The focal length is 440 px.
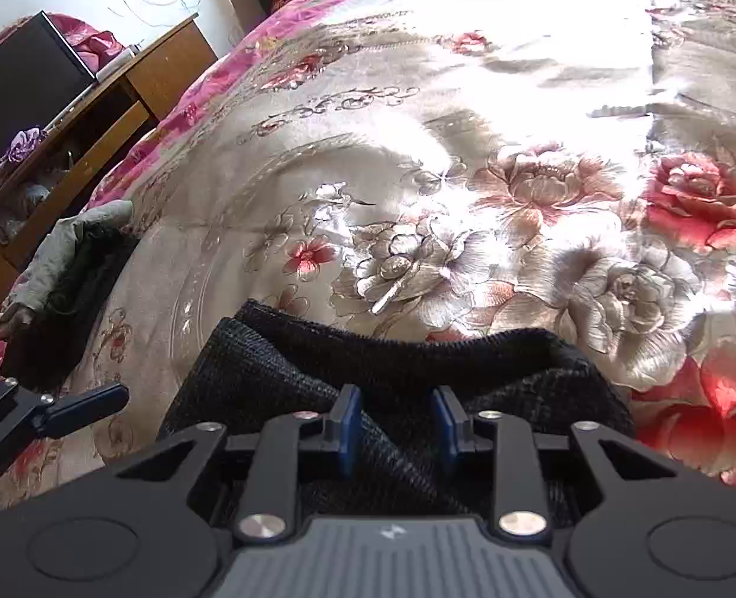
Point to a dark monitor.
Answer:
(5, 93)

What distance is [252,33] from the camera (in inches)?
41.59

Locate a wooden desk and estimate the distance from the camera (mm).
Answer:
[100,111], 1173 mm

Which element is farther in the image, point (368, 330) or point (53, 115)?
point (53, 115)

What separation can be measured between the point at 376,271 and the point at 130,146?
1.288 metres

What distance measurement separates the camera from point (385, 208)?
32.6 centimetres

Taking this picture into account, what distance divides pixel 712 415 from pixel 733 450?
21 mm

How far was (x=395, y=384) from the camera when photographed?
0.166 meters

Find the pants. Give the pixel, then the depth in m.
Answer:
(398, 367), 0.166 m

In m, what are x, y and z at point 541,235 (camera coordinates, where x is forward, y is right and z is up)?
(0.256, 0.106, 0.039)

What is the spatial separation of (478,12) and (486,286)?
0.514 m

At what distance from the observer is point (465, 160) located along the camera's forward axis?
1.085 ft

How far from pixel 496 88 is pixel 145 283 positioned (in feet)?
1.308

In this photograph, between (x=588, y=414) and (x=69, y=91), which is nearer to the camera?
(x=588, y=414)

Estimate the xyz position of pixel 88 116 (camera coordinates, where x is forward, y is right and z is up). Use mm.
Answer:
(1157, -928, 587)

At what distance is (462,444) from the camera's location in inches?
3.53

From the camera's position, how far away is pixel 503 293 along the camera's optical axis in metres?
0.241

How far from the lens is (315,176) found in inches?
15.27

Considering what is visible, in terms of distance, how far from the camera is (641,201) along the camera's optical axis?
238mm

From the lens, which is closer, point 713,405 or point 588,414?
point 588,414
